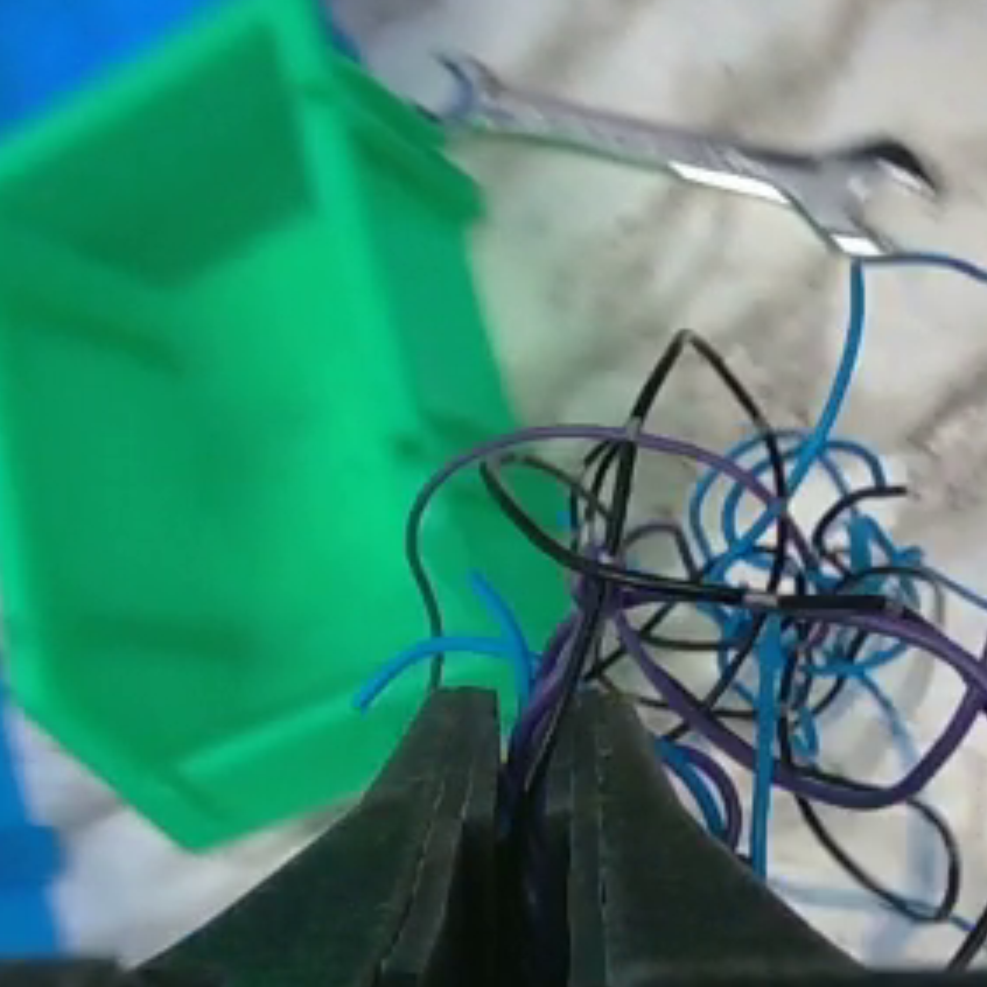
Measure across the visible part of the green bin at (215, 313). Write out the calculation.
True size ≈ 18.7 cm
Edge pixels: (176, 38), (304, 807)
Apparent size = √((304 - 176)² + (807 - 38)²) = 780 px
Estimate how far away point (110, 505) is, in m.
0.359
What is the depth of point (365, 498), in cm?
37.7
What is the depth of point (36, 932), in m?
0.393
